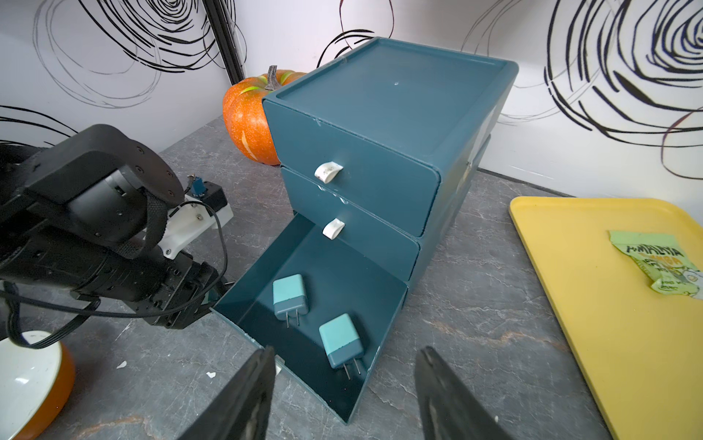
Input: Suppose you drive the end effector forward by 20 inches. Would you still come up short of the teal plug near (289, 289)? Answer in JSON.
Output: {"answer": false}
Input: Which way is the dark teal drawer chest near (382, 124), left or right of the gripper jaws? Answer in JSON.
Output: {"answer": "right"}
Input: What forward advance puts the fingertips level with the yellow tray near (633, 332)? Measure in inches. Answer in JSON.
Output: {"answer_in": 6.0}
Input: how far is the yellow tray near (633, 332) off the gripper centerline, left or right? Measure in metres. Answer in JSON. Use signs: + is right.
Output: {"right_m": 0.353}
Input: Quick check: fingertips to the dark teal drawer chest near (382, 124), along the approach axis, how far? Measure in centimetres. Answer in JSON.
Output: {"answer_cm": 15.3}
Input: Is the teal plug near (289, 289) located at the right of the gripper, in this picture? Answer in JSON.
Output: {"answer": false}
